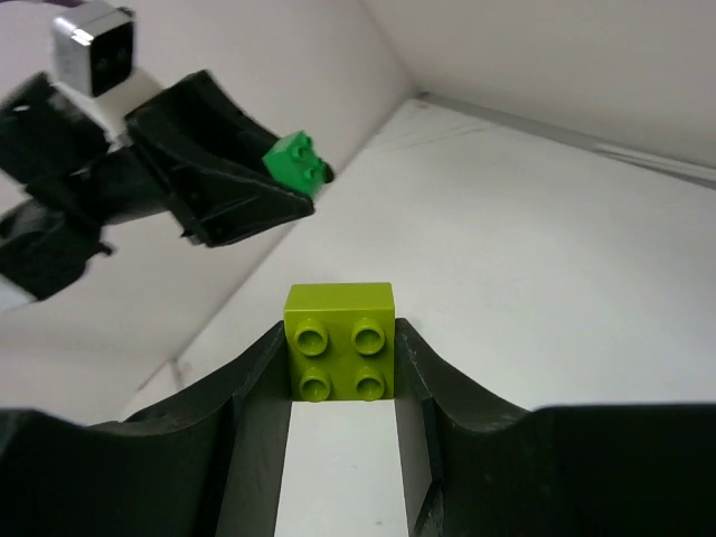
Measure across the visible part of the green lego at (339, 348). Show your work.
True span ≈ 3.5 cm
Edges: (338, 284), (341, 400)
Span in the image = √((341 - 338)² + (400 - 284)²) = 116 px
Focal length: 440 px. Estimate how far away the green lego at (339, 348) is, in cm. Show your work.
Distance from the camera = focal length · true span / span in the image = 440 · 3.5 / 116 = 13.3 cm
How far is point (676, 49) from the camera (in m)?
0.387
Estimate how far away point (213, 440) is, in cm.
6.4
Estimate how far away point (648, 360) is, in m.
0.399
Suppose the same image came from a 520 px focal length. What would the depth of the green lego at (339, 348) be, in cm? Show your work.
Distance from the camera = focal length · true span / span in the image = 520 · 3.5 / 116 = 15.7 cm
